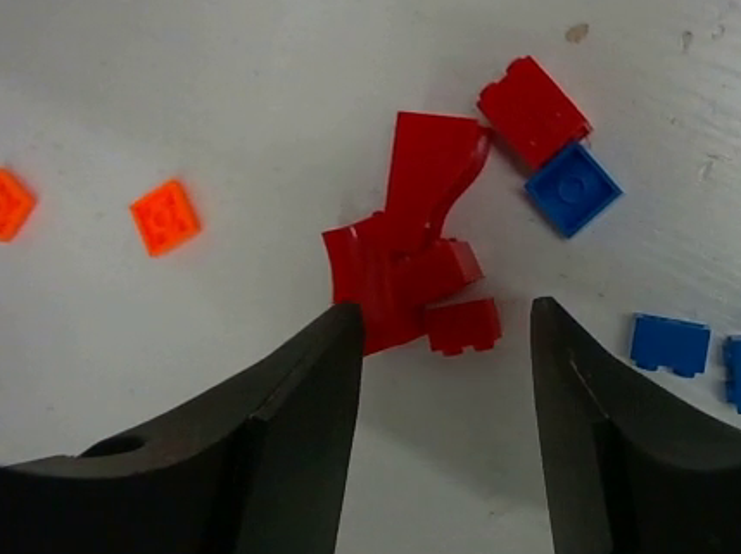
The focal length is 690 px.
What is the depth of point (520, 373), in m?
0.16
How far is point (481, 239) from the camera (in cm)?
16.5
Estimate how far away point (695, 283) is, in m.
0.15
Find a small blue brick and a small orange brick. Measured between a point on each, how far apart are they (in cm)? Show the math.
Small blue brick: at (572, 190), depth ≈ 15.2 cm
Small orange brick: at (164, 216), depth ≈ 18.6 cm
Gap in the image plane ≈ 10.6 cm
Depth gap = 18.6 - 15.2 = 3.4 cm
Total distance = sqrt(gap in the image plane^2 + depth gap^2) = sqrt(10.6^2 + 3.4^2) = 11.1 cm
